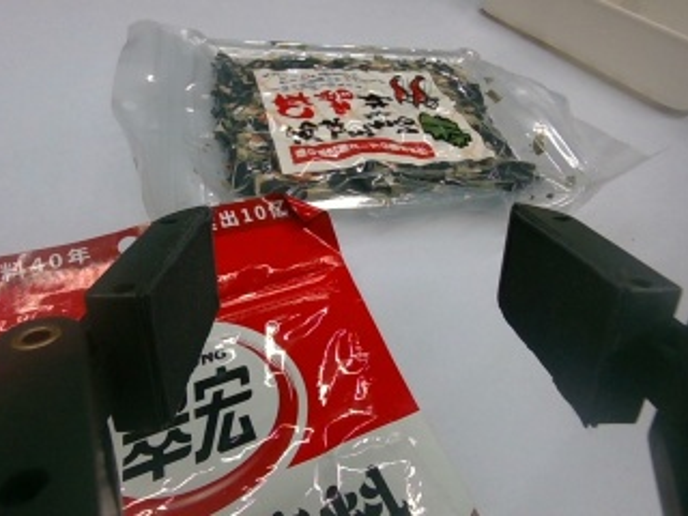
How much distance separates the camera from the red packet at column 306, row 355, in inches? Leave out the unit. 6.8
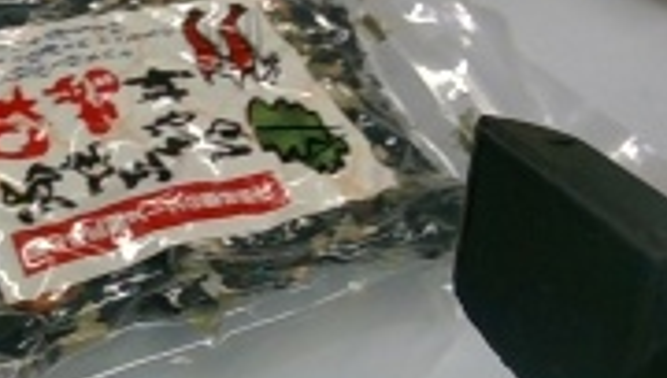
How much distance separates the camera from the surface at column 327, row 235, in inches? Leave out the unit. 8.9
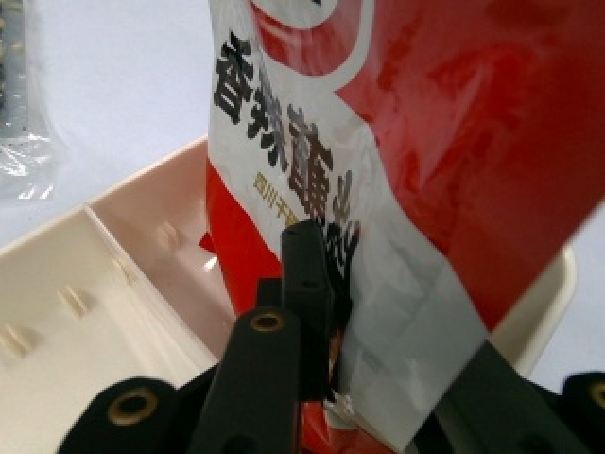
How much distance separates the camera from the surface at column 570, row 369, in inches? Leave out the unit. 8.0
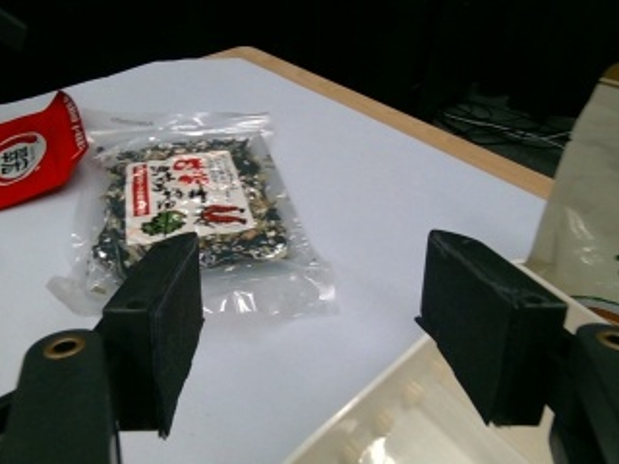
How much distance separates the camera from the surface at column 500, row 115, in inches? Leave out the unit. 79.2
